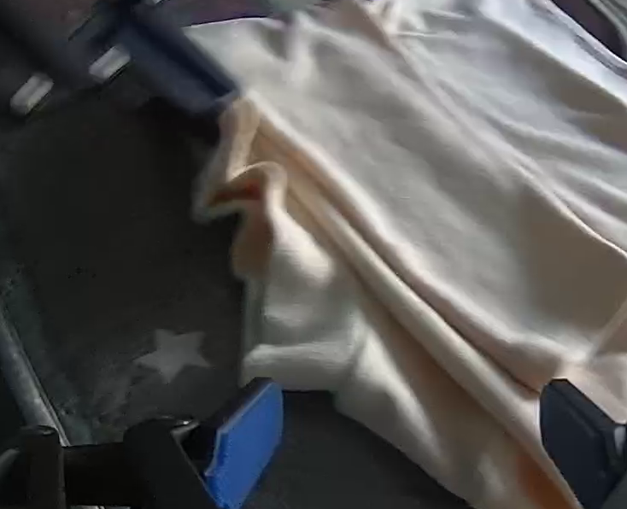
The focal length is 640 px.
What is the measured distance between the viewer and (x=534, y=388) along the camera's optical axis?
0.611 ft

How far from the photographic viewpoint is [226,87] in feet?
0.666

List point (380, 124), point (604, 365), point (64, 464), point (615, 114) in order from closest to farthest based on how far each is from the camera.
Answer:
point (64, 464), point (604, 365), point (380, 124), point (615, 114)

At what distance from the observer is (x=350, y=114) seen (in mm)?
271

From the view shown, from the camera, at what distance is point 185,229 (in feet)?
0.767

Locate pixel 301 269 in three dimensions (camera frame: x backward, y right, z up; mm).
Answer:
(-203, -4, -5)

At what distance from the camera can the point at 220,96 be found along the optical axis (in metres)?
0.204

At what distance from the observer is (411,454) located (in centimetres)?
17.5

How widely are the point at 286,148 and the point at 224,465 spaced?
15.2 cm

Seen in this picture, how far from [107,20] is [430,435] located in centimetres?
15.6

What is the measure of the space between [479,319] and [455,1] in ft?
0.850

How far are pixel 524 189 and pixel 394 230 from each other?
60 millimetres

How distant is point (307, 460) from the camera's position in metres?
0.180

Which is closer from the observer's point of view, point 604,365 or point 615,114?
point 604,365

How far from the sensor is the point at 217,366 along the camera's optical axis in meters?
0.199

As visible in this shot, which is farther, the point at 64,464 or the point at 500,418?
the point at 500,418

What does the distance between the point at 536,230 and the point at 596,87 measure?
0.141 meters

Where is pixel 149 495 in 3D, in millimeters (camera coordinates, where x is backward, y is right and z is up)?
(-74, -21, -30)

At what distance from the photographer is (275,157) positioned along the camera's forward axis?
9.06 inches

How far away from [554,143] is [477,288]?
0.112 meters

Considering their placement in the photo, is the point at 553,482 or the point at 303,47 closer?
the point at 553,482

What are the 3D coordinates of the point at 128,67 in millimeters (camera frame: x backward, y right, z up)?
(-183, -58, 56)

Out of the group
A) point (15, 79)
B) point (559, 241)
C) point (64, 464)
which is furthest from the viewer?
point (559, 241)
